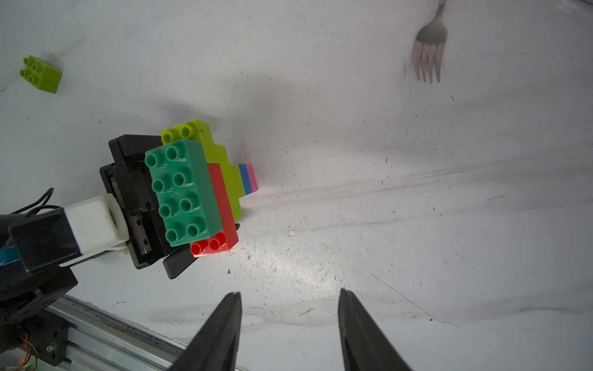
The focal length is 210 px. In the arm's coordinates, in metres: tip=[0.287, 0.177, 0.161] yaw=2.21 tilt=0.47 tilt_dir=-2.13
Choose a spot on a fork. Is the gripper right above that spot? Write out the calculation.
Fork: pixel (429, 51)
Going straight down, the gripper lands at: (313, 229)
Offset right in the image ≈ 0.115 m
Offset up in the image ≈ 0.172 m
Image right, in the arm's axes = (cos(yaw), sin(yaw)) = (cos(2.21), sin(2.21)) = (-0.597, 0.803)
Image up, in the arm's axes = (-sin(yaw), cos(yaw)) = (-0.803, -0.597)
Move = offset right × image right + offset up × image up = 0.115 × (-0.597, 0.803) + 0.172 × (-0.803, -0.597) = (-0.207, -0.010) m
New position = tip + move = (0.287, 0.177) + (-0.207, -0.010) = (0.080, 0.167) m
Distance to move = √((-0.207)² + (-0.010)²) = 0.207 m
Lined up (within 0.02 m)? 0.207 ≥ 0.02, so no
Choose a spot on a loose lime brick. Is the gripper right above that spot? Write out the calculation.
Loose lime brick: pixel (43, 74)
Going straight down, the gripper lands at: (313, 229)
Offset right in the image ≈ -0.363 m
Offset up in the image ≈ 0.187 m
Image right, in the arm's axes = (cos(yaw), sin(yaw)) = (cos(2.21), sin(2.21)) = (-0.597, 0.803)
Image up, in the arm's axes = (-sin(yaw), cos(yaw)) = (-0.803, -0.597)
Move = offset right × image right + offset up × image up = -0.363 × (-0.597, 0.803) + 0.187 × (-0.803, -0.597) = (0.067, -0.403) m
New position = tip + move = (0.287, 0.177) + (0.067, -0.403) = (0.354, -0.226) m
Distance to move = √(0.067² + (-0.403)²) = 0.409 m
Lined up (within 0.02 m)? 0.409 ≥ 0.02, so no
